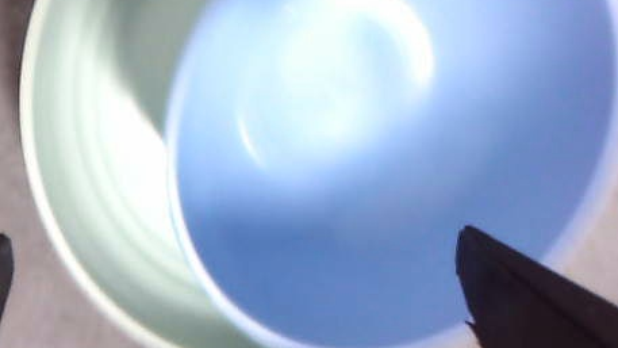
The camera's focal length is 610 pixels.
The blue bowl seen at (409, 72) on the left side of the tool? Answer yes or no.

No

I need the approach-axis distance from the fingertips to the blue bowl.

4.0 in

